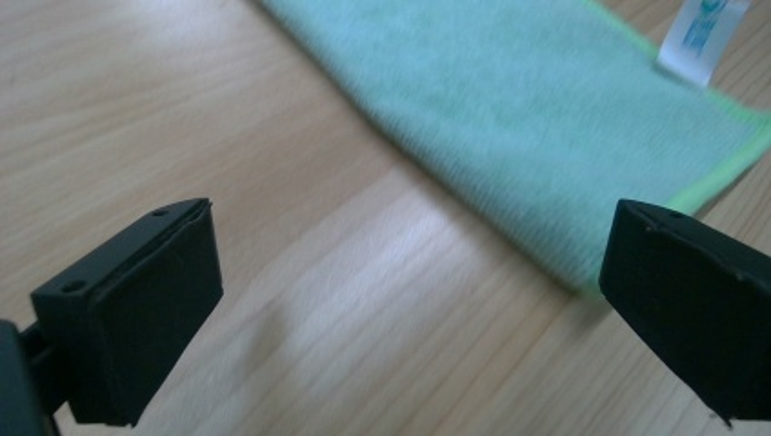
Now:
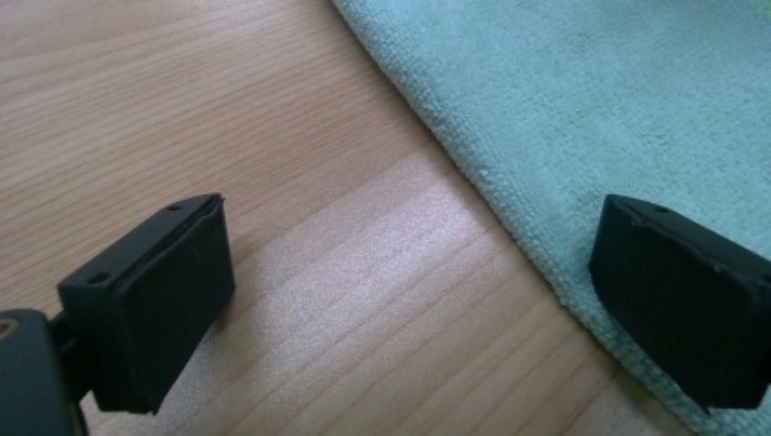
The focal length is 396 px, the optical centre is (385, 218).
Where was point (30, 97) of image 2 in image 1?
[101, 137]
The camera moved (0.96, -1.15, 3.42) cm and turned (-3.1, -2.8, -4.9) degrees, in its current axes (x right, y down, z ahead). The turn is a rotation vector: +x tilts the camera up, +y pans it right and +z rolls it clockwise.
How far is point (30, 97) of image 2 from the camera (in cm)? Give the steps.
Same point in image 1: (101, 137)
Lens distortion: small
With the camera's turn undone = (101, 137) rotated by (3.1, 2.8, 4.9) degrees = (134, 95)
Shift in x = 134 - 30 = 104 px
Pixels from centre = 134 - 385 = -251 px
Depth = (focal length * move right - pixels from centre * move ahead) / shift = (396 * 0.96 - (-251) * 3.42) / 104 = (380.16 - (-858.42)) / 104 = 1238.58 / 104 = 11.9 cm
